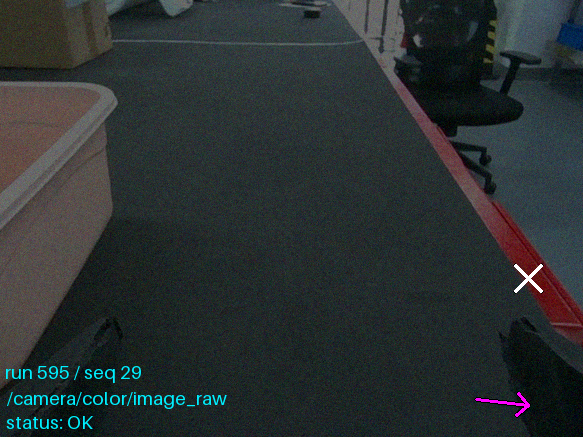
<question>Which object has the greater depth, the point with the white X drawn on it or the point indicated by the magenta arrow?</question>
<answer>the point with the white X drawn on it</answer>
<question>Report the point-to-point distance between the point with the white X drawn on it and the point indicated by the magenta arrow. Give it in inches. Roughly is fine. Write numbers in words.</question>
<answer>seventeen inches</answer>
